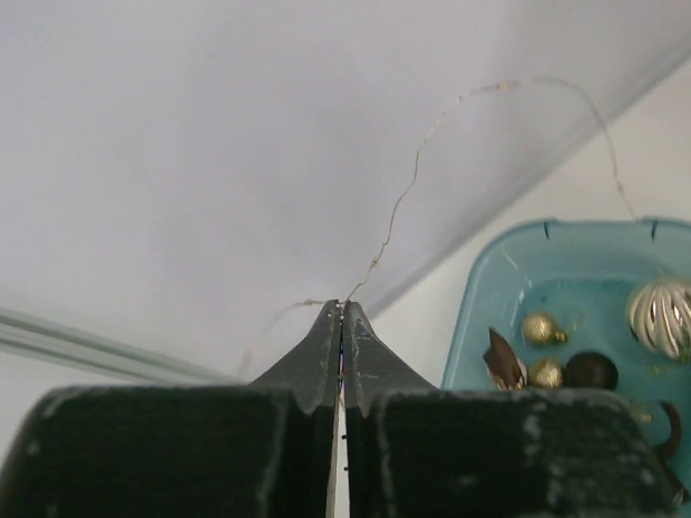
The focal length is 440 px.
is the spot at (77, 241) behind the spot at (564, 139) depth-wise
Answer: nope
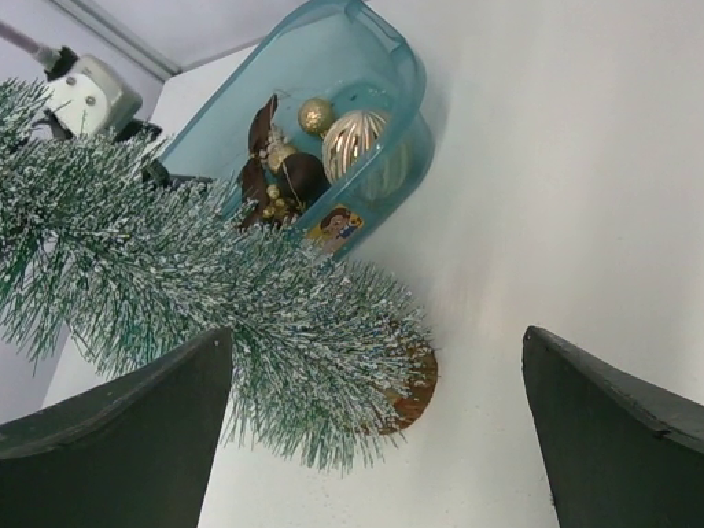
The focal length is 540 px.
is the spot at (77, 431) behind the spot at (627, 62) depth-wise
Answer: nope
